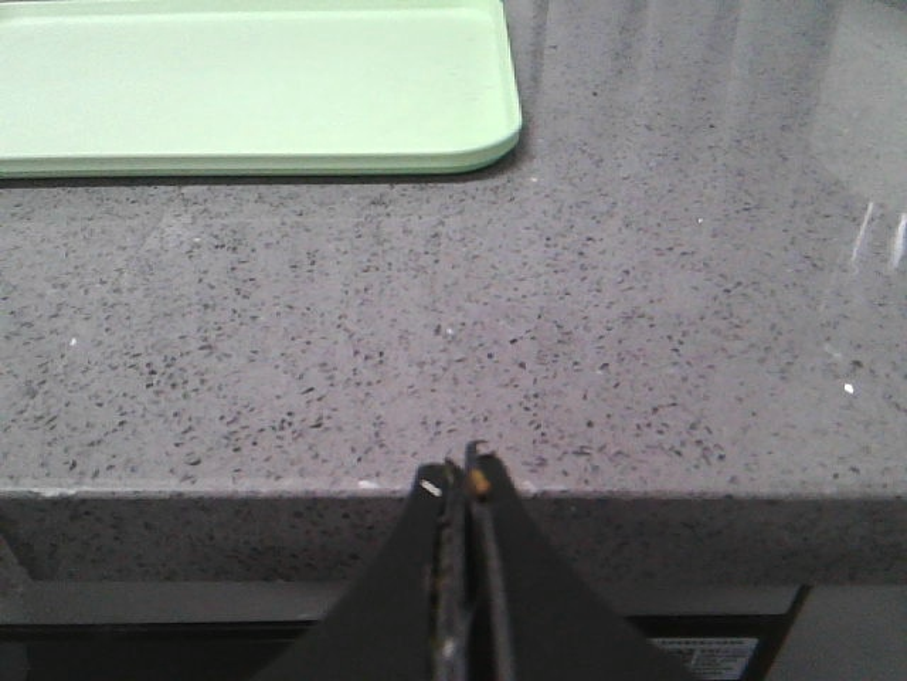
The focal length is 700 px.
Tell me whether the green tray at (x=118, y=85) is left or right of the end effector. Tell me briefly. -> Hmm, left.
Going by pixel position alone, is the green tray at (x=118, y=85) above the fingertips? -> Yes.
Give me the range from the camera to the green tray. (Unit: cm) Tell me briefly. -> It's 38.4cm away.
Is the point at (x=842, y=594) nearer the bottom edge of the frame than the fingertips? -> Yes.
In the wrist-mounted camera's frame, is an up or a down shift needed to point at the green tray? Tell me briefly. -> Shift up.
